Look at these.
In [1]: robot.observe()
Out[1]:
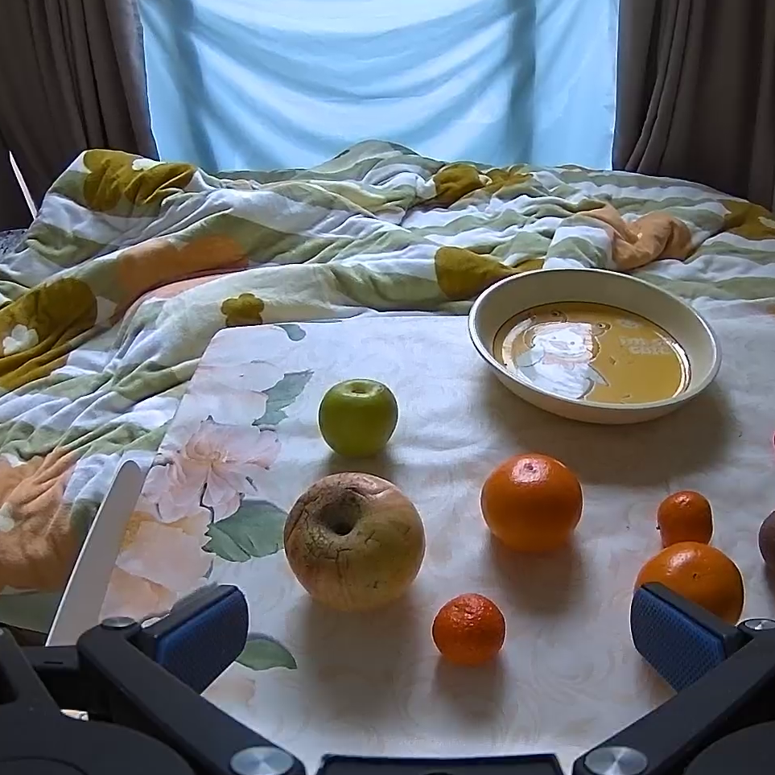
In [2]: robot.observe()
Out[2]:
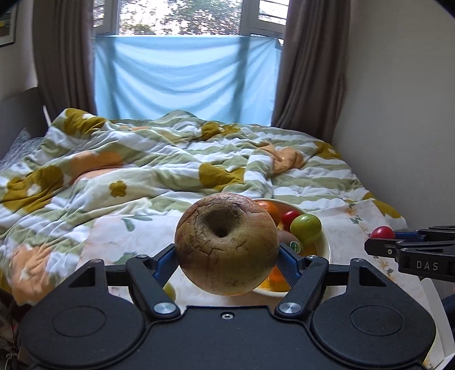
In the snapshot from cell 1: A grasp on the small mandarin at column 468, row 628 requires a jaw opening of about 3.6 cm.
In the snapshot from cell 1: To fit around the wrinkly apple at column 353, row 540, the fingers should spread 7.1 cm.
